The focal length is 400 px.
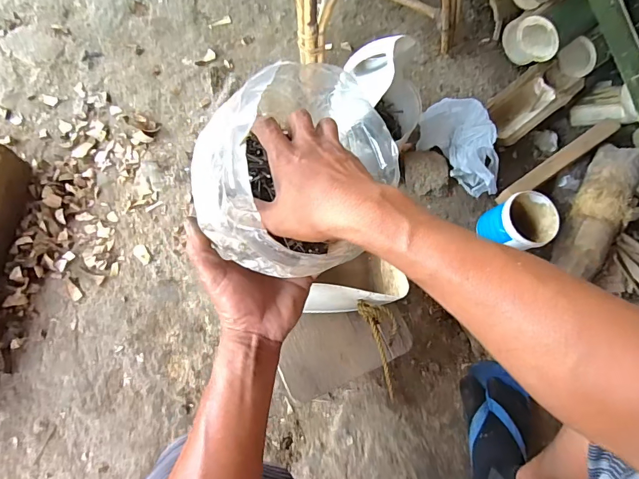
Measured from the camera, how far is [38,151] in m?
0.77

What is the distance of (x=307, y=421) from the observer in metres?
0.68

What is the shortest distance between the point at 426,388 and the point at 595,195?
18.93 inches

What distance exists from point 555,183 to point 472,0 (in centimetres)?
50.2

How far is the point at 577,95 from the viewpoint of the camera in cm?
87.0

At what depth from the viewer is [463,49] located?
0.93 metres

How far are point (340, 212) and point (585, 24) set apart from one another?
30.93 inches

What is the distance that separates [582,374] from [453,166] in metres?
0.61

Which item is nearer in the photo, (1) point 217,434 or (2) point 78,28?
(1) point 217,434

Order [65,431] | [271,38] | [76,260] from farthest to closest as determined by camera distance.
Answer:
1. [271,38]
2. [76,260]
3. [65,431]

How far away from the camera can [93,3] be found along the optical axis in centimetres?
86.2

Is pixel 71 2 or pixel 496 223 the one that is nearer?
pixel 496 223

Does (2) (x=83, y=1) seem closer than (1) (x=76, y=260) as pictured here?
No

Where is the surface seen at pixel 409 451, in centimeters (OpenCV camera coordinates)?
(14.6, 34.2, 65.3)

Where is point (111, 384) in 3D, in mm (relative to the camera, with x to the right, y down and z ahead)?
(-332, 231, 644)

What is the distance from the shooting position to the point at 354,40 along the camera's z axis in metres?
0.92

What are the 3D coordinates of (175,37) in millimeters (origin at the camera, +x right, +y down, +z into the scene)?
(-305, -429, 857)

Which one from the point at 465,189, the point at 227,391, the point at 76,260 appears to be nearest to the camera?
the point at 227,391

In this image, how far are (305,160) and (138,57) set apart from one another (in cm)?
70.7

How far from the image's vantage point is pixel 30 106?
797mm

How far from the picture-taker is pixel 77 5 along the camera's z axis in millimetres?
858

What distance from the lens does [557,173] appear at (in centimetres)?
81.6

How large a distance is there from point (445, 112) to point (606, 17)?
1.110 feet
